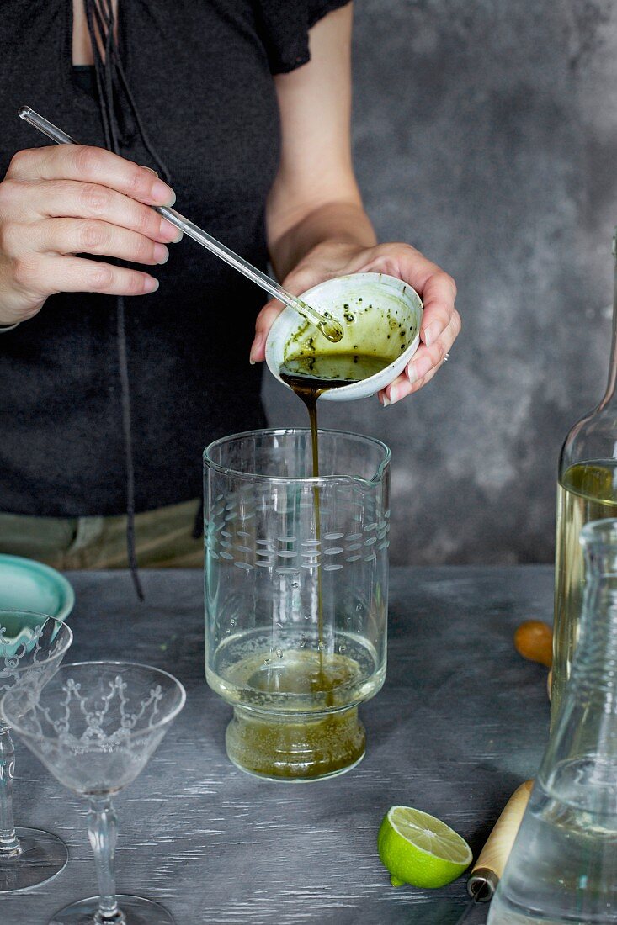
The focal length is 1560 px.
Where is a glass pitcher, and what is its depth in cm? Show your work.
Pixel: (295, 595)
Edges: (295, 429), (295, 779)
Size in the image = 779 − 429 = 350 px
Actual size ≈ 17.8 cm
Depth = focal length × actual size ÷ size in the image = 1560 × 17.8 ÷ 350 = 79.3 cm
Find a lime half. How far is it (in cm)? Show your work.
Pixel: (421, 848)
Edges: (379, 827), (464, 869)
Size in the image = √((464 − 379)² + (869 − 827)²) = 95 px
Actual size ≈ 4.4 cm
Depth = focal length × actual size ÷ size in the image = 1560 × 4.4 ÷ 95 = 72.3 cm
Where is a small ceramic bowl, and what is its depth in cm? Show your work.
Pixel: (362, 323)
Edges: (266, 349), (422, 312)
Size in the image = √((422 − 266)² + (349 − 312)²) = 160 px
Actual size ≈ 8.9 cm
Depth = focal length × actual size ÷ size in the image = 1560 × 8.9 ÷ 160 = 86.8 cm
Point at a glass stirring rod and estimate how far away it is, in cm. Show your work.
Pixel: (211, 245)
Edges: (19, 109), (342, 334)
Size in the image = √((342 − 19)² + (334 − 109)²) = 394 px
Actual size ≈ 21.4 cm
Depth = focal length × actual size ÷ size in the image = 1560 × 21.4 ÷ 394 = 84.7 cm
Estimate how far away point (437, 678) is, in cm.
89.3
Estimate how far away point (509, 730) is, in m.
0.838
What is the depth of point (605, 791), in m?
0.643
